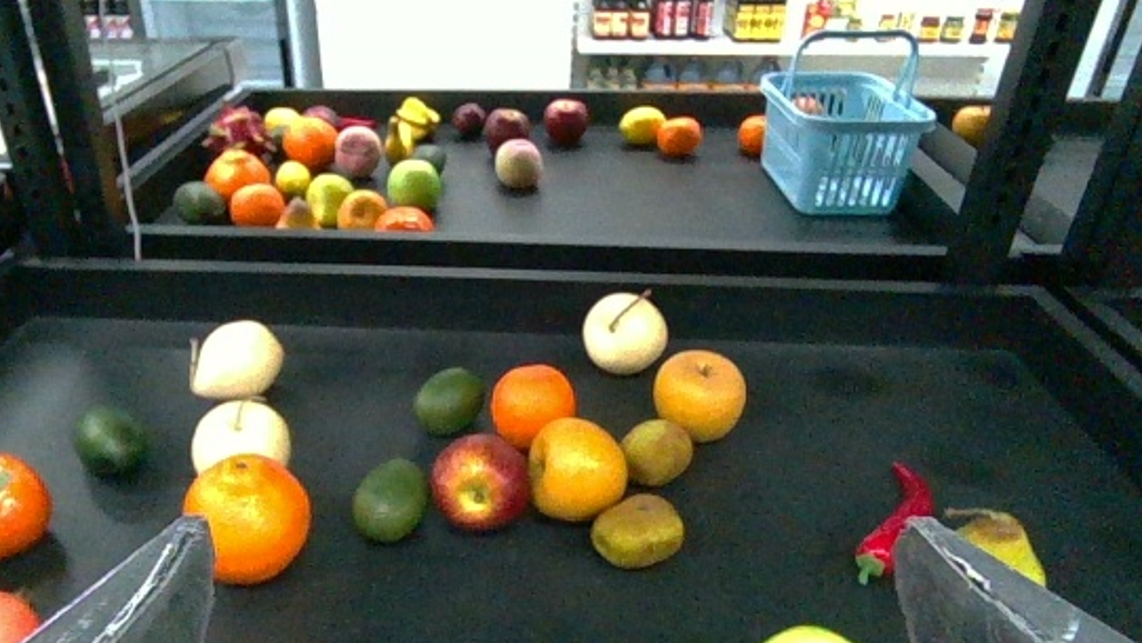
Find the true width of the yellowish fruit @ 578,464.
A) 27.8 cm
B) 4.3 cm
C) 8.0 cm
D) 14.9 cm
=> C) 8.0 cm
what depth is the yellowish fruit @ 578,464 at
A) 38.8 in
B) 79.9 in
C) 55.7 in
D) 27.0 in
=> D) 27.0 in
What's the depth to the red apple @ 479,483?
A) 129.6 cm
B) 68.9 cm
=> B) 68.9 cm
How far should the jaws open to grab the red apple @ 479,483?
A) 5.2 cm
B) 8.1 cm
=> B) 8.1 cm
